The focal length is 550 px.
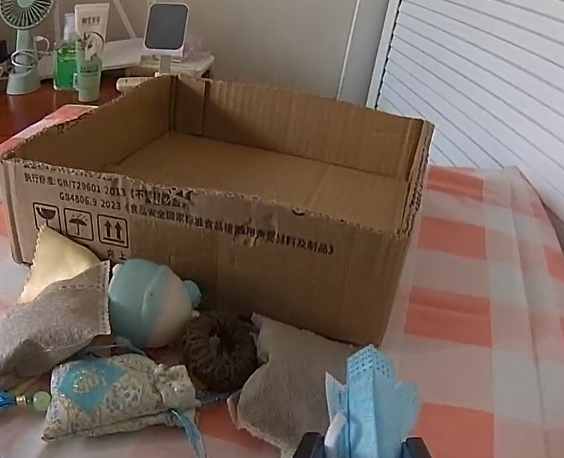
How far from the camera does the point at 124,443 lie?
239 mm

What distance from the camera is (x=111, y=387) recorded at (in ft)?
0.789

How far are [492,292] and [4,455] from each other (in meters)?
0.325

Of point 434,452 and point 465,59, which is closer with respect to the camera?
point 434,452

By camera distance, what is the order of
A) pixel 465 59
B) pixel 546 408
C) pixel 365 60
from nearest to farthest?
pixel 546 408 → pixel 465 59 → pixel 365 60

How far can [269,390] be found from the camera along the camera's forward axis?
0.256 m

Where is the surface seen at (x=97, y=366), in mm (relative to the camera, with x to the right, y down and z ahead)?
(-89, 62, 250)

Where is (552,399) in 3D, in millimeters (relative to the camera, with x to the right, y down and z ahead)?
(154, 95, 281)

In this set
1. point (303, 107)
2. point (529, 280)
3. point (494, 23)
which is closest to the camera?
point (529, 280)

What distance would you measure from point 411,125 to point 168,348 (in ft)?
1.022

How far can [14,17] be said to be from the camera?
0.820m

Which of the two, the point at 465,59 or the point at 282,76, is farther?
the point at 282,76

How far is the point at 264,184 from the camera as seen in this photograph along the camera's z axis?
46.5 cm

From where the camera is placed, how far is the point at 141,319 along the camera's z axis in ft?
0.904

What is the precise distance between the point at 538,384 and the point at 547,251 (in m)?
0.184

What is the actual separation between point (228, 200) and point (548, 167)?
423mm

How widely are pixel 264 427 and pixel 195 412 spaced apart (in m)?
0.034

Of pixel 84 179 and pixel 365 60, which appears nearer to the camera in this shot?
pixel 84 179

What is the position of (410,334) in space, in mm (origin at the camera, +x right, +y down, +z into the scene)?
(78, 63, 328)

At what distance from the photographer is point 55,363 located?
26.0 cm

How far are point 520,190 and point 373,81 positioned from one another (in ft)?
2.122

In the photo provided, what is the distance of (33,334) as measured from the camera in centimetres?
25.1

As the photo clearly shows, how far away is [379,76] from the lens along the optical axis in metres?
1.106
